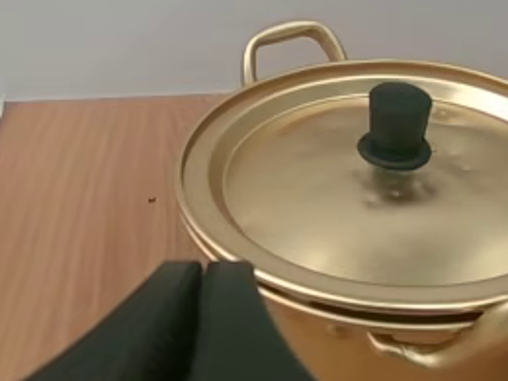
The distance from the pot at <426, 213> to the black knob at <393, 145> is 3.2 cm.
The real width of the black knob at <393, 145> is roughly 2.1 cm.
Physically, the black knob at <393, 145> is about 3.2 cm in length.
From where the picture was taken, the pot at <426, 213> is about 26.2 cm away.
